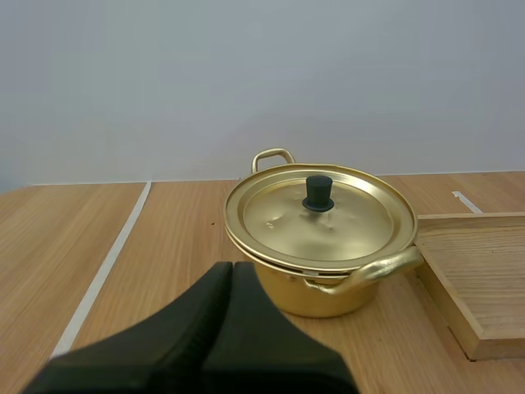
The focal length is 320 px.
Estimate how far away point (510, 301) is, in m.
0.276
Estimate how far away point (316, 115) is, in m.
0.456
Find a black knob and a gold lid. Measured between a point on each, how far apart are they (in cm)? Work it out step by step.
Black knob: pixel (317, 200), depth ≈ 27.8 cm
Gold lid: pixel (369, 223), depth ≈ 26.9 cm
Offset across the image ≈ 4.6 cm
Depth offset = 27.8 - 26.9 = 0.9 cm
Total distance = √(offset across the image² + depth offset²) = √(4.6² + 0.9²) = 4.7 cm
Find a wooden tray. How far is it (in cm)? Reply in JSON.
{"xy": [472, 272], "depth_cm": 30.8}
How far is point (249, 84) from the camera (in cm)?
42.9
